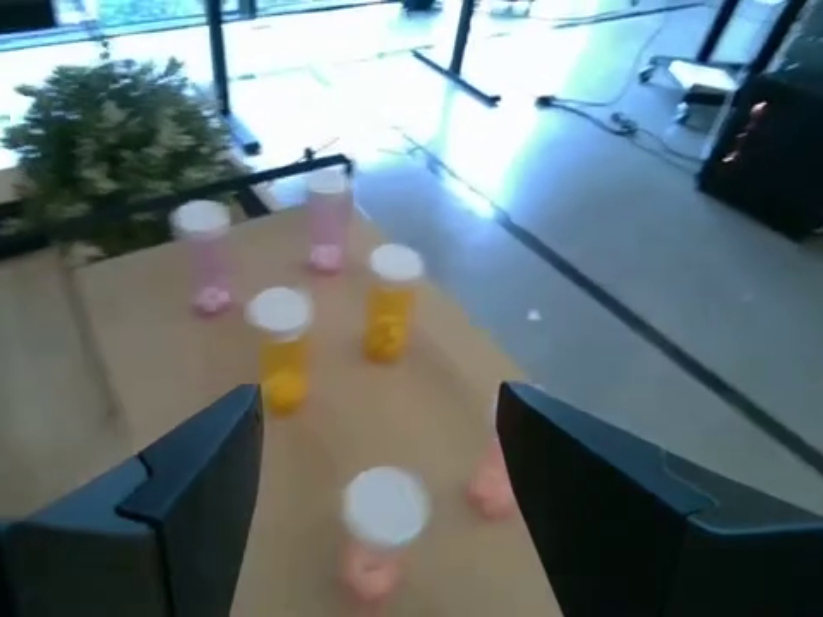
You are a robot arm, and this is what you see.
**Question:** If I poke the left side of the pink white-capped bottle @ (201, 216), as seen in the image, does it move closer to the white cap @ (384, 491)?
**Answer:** yes

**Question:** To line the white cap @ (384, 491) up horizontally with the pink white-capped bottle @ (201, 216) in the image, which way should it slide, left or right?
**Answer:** left

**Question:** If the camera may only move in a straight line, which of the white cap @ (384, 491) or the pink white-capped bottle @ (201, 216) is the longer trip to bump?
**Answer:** the pink white-capped bottle

